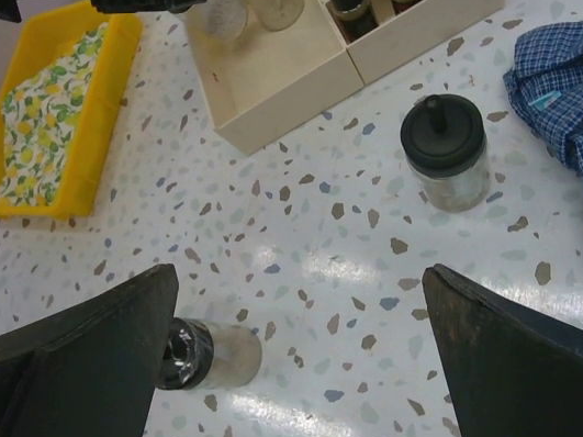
the point at (365, 394) depth from viewpoint: 398 mm
straight-line distance the point at (133, 1) to the point at (9, 4): 116 mm
straight-line distance the point at (199, 403) to the point at (336, 421): 159 mm
nearest to cam (the point at (133, 1)|the point at (294, 198)): The point at (133, 1)
